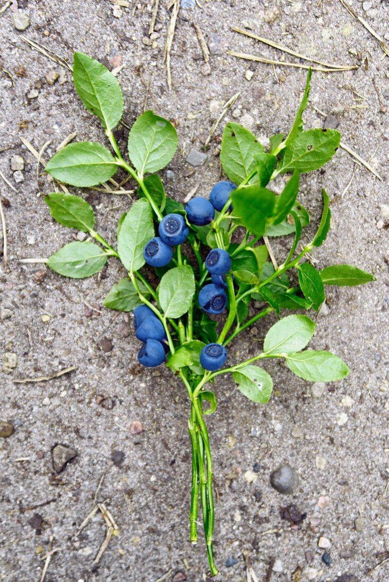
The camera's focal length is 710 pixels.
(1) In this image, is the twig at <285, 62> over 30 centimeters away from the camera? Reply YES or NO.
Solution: NO
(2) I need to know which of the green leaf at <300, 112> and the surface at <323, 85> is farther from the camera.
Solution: The surface at <323, 85>
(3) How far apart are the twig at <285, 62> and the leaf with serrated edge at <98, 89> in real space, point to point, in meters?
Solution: 0.06 meters
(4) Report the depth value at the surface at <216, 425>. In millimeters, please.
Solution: 222 millimeters
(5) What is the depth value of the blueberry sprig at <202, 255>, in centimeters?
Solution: 22 centimeters
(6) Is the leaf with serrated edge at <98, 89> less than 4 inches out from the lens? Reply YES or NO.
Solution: NO
